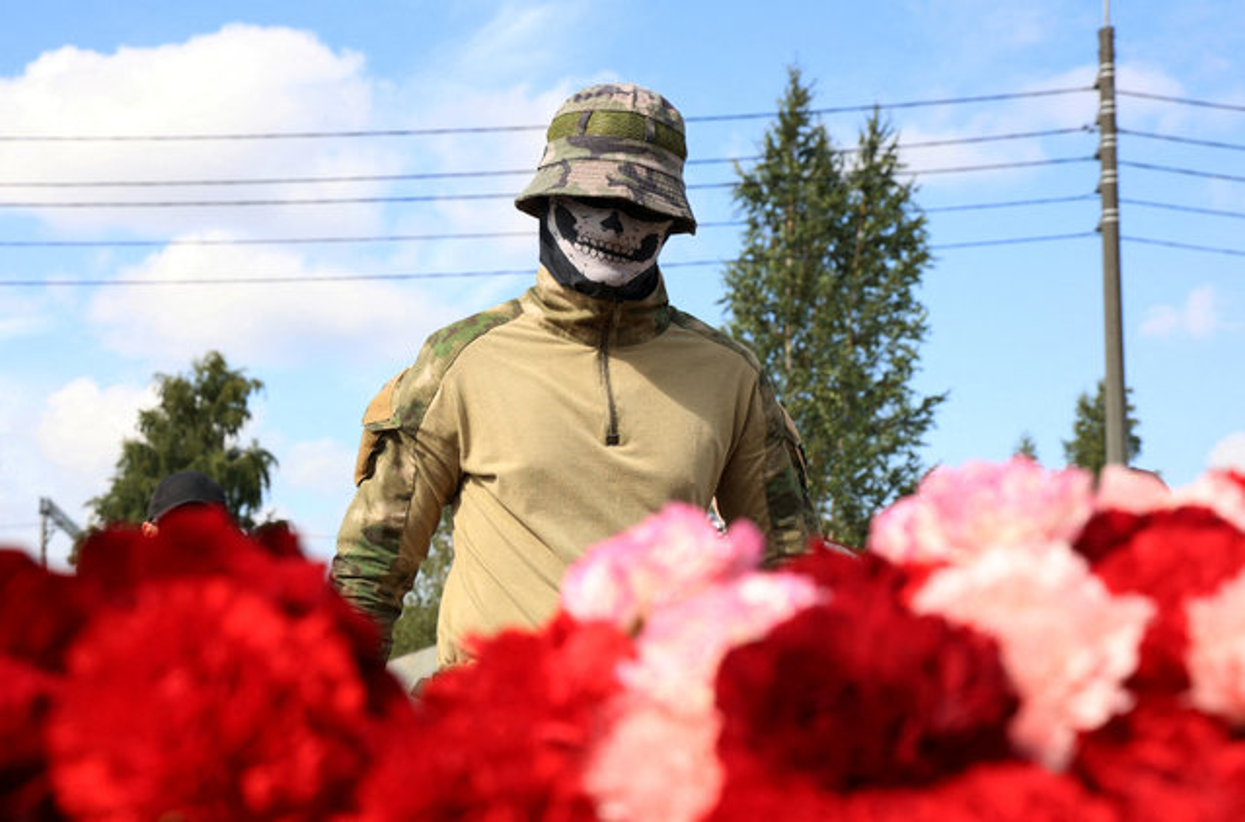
Looking at this photo, is the skull face mask at (601, 242) or pixel (1144, 556) farther from where the picture was taken? Format: JSON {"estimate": "skull face mask at (601, 242)"}
Looking at this photo, is pixel (88, 628) or the camouflage bucket hat at (616, 152) farther from where the picture was taken? Format: JSON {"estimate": "camouflage bucket hat at (616, 152)"}
Let me know the depth of pixel (712, 569). Answer in meters. Format: JSON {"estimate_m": 1.60}
What's the camera's distance to pixel (258, 616), in meters? Format: JSON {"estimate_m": 1.52}
how far between the skull face mask at (601, 242) and the camouflage bucket hat at (616, 152)
Answer in meters. Format: JSON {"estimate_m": 0.13}
